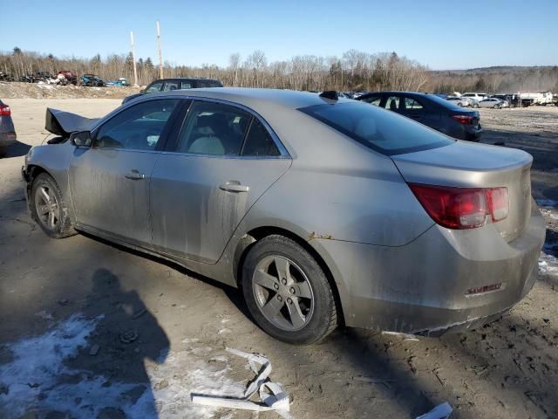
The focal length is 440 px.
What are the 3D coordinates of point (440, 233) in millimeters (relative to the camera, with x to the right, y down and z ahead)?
(826, 123, 2271)

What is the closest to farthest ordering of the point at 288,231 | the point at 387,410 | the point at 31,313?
the point at 387,410, the point at 288,231, the point at 31,313

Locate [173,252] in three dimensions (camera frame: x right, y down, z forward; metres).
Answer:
(-0.81, 0.33, 3.39)

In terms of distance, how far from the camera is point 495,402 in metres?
2.35

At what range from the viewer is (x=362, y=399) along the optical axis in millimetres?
2391

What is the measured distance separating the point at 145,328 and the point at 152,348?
0.26 metres

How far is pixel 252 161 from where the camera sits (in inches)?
115

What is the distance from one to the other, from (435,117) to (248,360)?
892cm

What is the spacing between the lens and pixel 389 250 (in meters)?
2.38

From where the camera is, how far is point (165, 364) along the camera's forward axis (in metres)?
2.67

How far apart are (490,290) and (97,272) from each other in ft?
10.3

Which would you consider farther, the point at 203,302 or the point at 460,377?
the point at 203,302

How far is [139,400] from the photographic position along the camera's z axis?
2355 millimetres

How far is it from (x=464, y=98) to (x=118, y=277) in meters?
51.3

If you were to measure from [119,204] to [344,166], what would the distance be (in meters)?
2.04

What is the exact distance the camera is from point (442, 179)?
2.31 meters

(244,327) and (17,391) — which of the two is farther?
(244,327)

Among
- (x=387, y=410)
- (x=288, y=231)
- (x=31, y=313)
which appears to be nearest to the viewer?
(x=387, y=410)

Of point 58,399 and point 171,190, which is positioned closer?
point 58,399

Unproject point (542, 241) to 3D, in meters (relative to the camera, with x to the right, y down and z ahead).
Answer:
(1.63, 0.20, 2.75)

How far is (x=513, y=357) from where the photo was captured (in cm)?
274

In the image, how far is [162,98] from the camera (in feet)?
12.0

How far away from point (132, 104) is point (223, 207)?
1.54 meters
